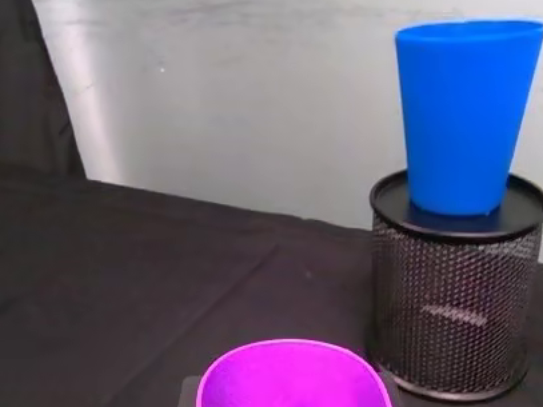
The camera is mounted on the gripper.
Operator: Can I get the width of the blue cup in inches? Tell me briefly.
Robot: 2.0 inches or so.
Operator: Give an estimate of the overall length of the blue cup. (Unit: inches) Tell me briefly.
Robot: close to 3.8 inches
